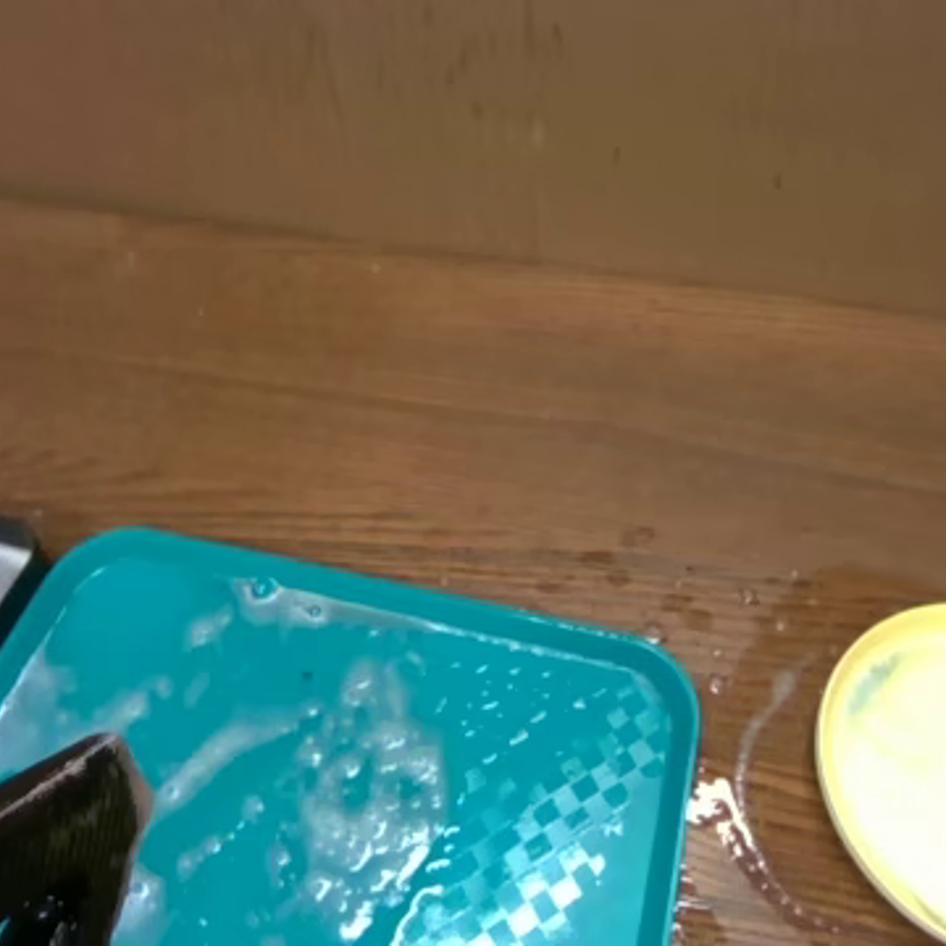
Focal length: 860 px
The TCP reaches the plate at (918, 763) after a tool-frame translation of 0.20 m right, 0.27 m down and 0.28 m forward.
